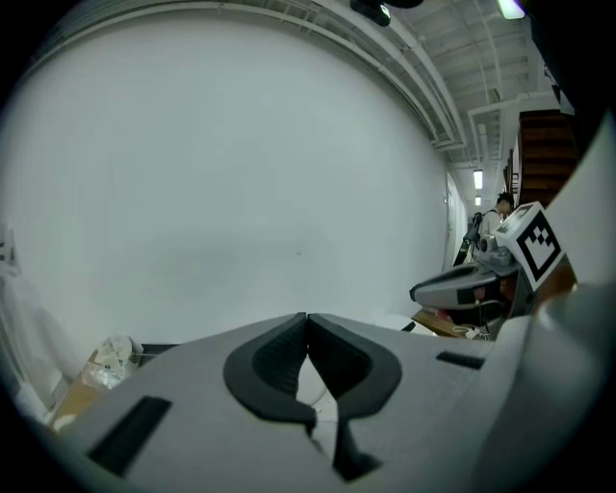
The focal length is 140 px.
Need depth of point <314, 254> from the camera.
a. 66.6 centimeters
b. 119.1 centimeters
a. 66.6 centimeters

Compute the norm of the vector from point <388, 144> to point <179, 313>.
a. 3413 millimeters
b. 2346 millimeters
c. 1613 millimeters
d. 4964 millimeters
c. 1613 millimeters

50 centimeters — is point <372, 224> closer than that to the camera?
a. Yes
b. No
b. No

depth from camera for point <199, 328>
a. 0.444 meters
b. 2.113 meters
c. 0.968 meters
a. 0.444 meters

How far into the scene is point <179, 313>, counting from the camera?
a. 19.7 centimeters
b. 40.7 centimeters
b. 40.7 centimeters

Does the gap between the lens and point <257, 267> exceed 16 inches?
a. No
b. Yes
b. Yes

